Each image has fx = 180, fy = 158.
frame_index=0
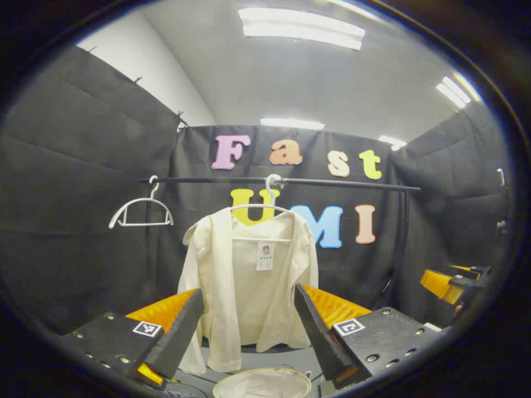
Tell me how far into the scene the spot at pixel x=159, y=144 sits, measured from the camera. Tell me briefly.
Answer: Its depth is about 1.14 meters.
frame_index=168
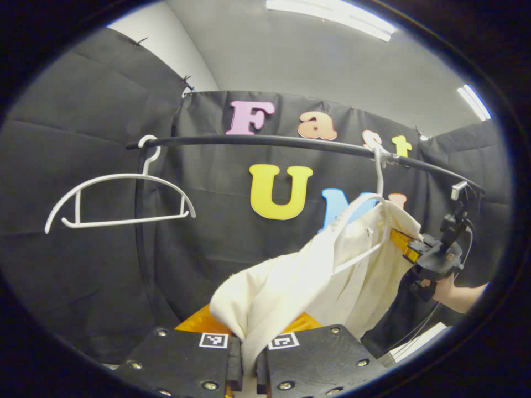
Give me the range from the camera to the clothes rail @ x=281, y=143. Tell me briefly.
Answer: I'd say 0.27 meters.
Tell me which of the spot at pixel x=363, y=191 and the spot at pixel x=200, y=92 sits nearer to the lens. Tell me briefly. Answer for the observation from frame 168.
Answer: That would be the spot at pixel x=363, y=191.
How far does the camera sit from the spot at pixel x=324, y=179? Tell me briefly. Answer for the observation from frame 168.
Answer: About 0.95 meters from the camera.
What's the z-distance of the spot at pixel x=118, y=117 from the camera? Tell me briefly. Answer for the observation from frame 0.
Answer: Maybe 0.71 meters.
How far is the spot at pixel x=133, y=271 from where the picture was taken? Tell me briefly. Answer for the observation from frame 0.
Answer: It's about 0.78 meters away.
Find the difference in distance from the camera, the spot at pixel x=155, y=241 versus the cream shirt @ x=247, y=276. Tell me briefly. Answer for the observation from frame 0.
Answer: That's about 0.57 meters.
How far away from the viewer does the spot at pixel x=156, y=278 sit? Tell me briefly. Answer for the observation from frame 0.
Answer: 0.99 meters.
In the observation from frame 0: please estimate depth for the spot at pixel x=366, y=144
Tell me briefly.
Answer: It's roughly 1.10 meters from the lens.
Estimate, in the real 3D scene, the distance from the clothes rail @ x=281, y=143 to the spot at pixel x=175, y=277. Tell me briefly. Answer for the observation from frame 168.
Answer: About 0.97 meters, straight-line.
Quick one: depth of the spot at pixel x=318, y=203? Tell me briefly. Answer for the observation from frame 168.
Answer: That's 0.93 meters.
